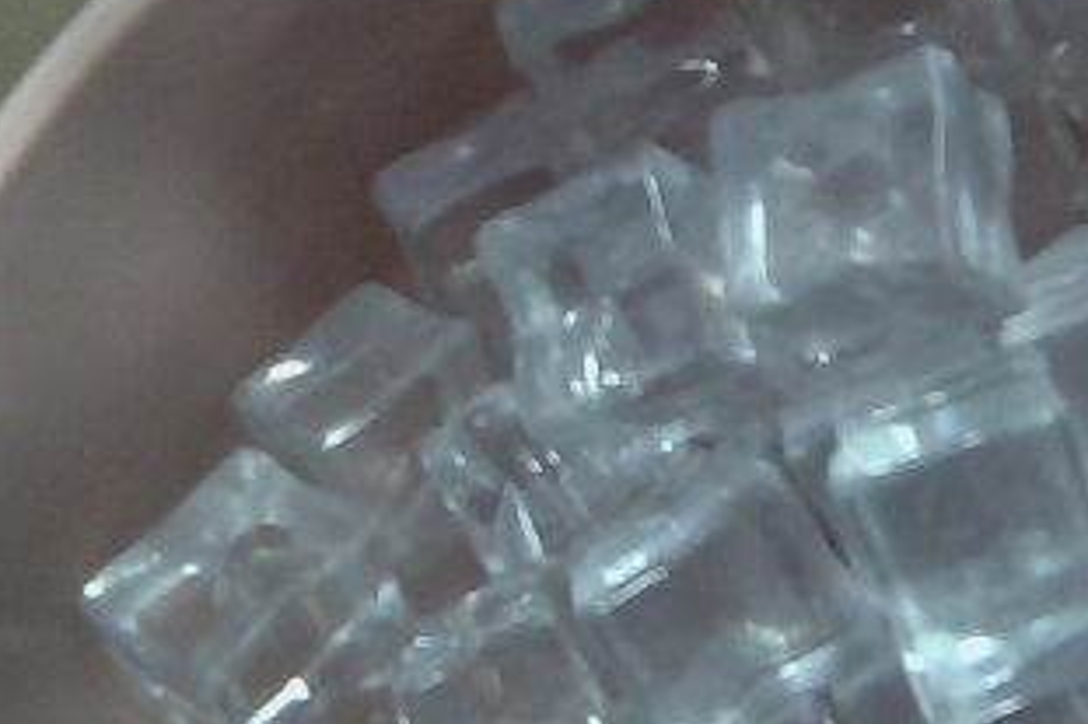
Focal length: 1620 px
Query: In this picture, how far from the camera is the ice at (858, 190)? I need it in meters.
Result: about 0.150 m
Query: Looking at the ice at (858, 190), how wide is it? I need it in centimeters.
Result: about 2.8 cm
